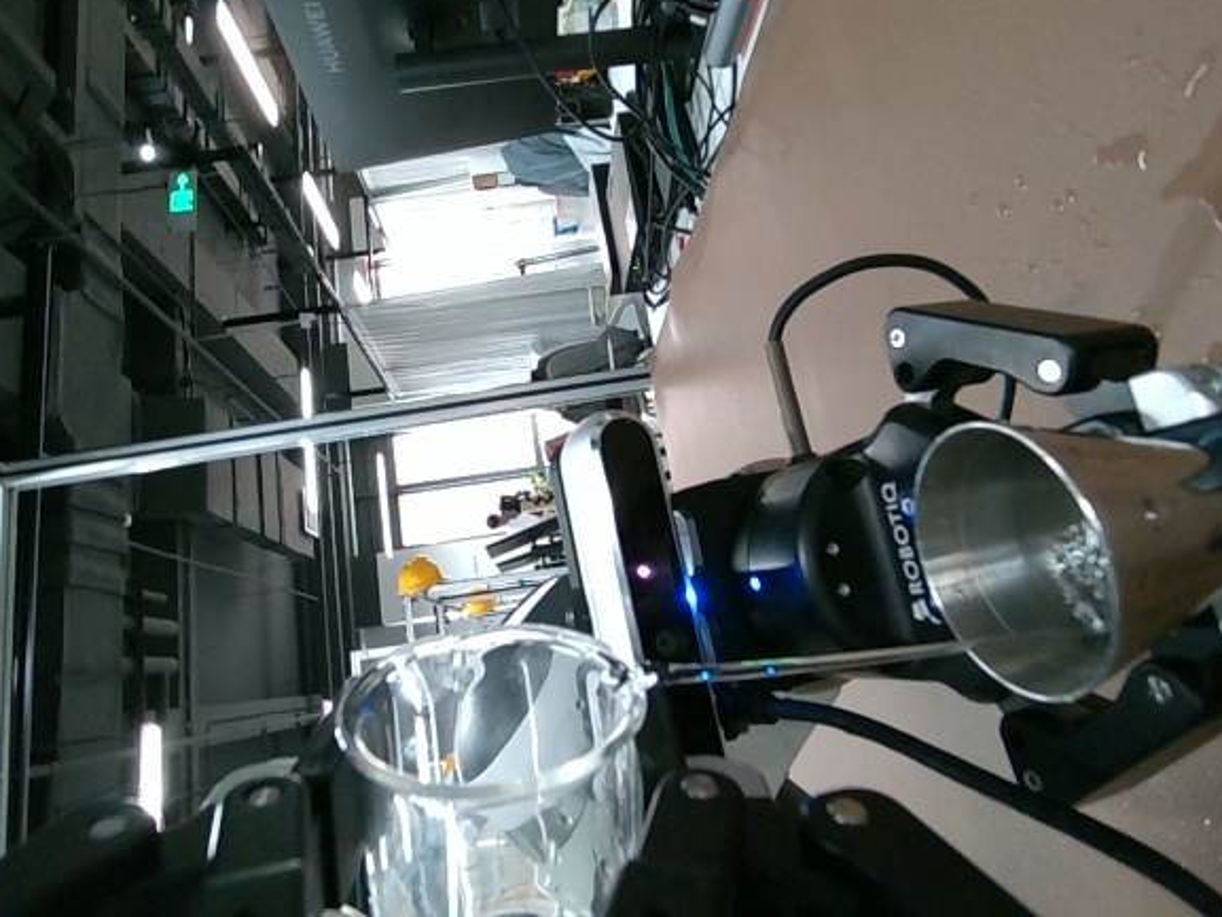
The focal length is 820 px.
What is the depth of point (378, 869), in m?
0.129
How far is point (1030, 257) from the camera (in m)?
0.371
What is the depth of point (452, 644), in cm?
16.0
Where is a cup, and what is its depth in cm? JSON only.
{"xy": [492, 738], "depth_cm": 16.3}
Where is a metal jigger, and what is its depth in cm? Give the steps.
Position in the image: (1070, 547)
Endpoints: (1074, 435), (1074, 699)
Apparent span = 699 − 435 = 264 px
Real span ≈ 5.5 cm
Depth = focal length × real span / apparent span = 820 × 5.5 / 264 = 17.1 cm
